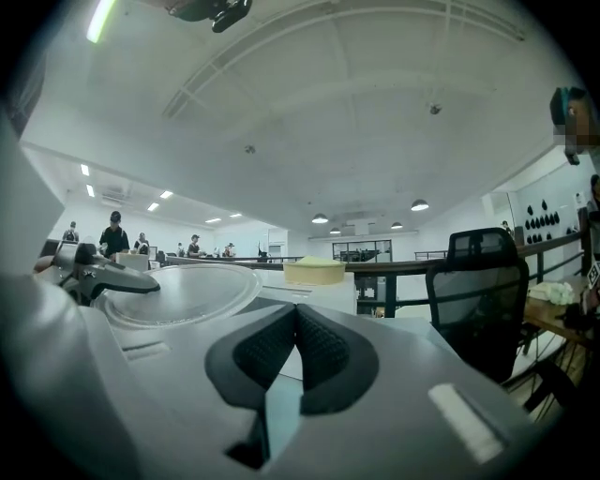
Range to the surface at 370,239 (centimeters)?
582 centimeters

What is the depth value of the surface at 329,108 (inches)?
77 inches

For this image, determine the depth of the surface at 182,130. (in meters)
1.82 meters

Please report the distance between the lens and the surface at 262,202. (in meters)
3.84 meters

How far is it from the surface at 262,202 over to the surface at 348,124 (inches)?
109 inches

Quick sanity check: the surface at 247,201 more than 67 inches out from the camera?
yes

